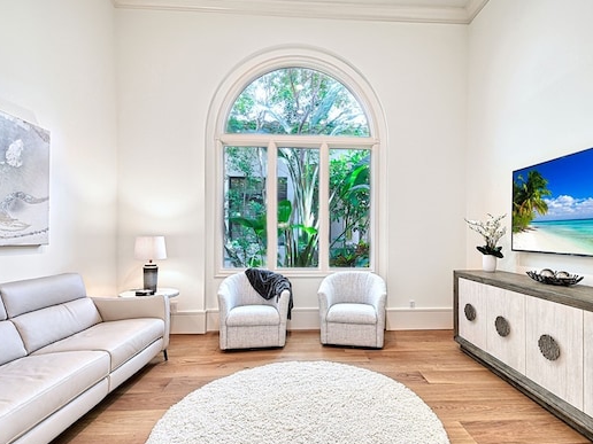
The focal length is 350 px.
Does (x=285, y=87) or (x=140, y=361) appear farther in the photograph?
(x=285, y=87)

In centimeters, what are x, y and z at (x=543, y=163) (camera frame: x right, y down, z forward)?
(214, -51, 288)

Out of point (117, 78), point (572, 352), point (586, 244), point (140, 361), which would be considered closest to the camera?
point (572, 352)

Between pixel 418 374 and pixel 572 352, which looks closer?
pixel 572 352

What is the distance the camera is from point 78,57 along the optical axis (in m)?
3.59

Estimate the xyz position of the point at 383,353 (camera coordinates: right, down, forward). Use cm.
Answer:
(89, 134, 344)

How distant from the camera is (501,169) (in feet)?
11.9

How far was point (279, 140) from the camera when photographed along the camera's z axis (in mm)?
4430

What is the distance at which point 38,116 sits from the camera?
9.98 ft

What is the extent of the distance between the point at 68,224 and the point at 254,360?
2184mm

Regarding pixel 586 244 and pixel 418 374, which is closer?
pixel 586 244

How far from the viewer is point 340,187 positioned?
178 inches

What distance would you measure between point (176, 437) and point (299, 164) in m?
3.27

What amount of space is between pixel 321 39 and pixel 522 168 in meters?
2.79

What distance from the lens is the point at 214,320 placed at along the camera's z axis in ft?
14.1

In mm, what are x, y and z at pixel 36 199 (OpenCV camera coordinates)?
(-2095, -185, 2935)

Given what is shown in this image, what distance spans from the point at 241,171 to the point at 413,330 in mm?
2954

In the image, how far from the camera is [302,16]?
14.1ft

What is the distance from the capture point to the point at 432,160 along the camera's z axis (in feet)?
14.2

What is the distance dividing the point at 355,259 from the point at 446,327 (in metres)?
1.42

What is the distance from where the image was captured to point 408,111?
4.32 m

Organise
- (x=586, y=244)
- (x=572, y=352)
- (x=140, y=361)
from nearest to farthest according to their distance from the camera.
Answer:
(x=572, y=352), (x=586, y=244), (x=140, y=361)

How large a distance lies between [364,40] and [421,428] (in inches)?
166
